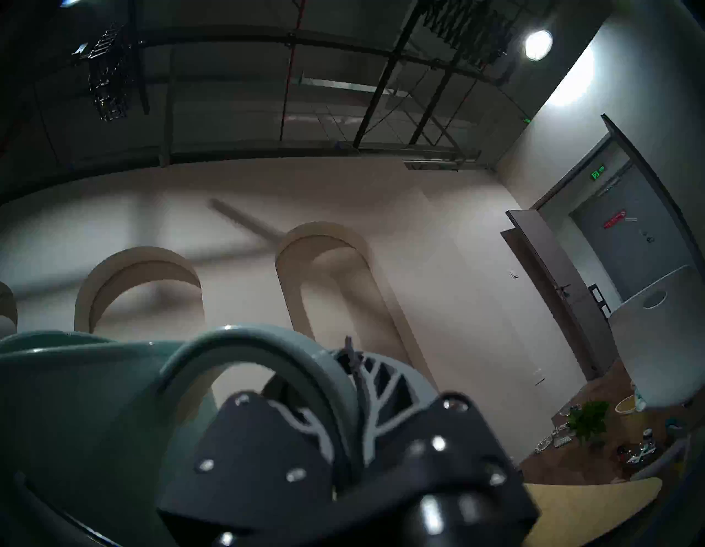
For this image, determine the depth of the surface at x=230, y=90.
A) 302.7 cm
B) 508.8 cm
A) 302.7 cm
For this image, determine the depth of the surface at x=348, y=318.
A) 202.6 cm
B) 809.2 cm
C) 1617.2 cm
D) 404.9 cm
A) 202.6 cm
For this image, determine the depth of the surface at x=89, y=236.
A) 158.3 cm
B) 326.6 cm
A) 158.3 cm
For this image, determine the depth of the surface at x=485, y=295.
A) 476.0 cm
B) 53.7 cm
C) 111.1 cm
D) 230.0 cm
D) 230.0 cm
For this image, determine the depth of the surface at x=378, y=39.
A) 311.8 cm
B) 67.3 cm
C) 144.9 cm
A) 311.8 cm
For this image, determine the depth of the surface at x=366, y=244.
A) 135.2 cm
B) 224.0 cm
B) 224.0 cm
